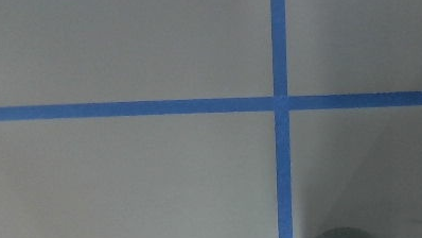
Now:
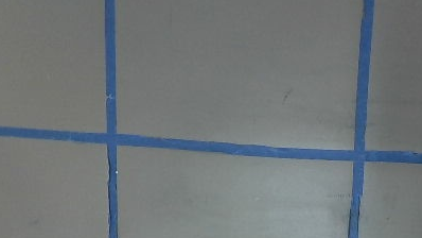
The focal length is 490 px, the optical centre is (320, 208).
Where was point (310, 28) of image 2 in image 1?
out of view
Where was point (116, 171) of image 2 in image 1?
out of view
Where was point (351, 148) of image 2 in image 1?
out of view
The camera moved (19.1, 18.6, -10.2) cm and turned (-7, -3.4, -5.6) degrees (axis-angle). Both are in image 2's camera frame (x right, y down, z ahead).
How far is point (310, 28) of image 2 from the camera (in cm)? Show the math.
In image 1: out of view, so can't triangulate
Estimated depth ~ 43.9 cm
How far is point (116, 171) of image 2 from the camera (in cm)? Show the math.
In image 1: out of view, so can't triangulate
Estimated depth ~ 48.3 cm
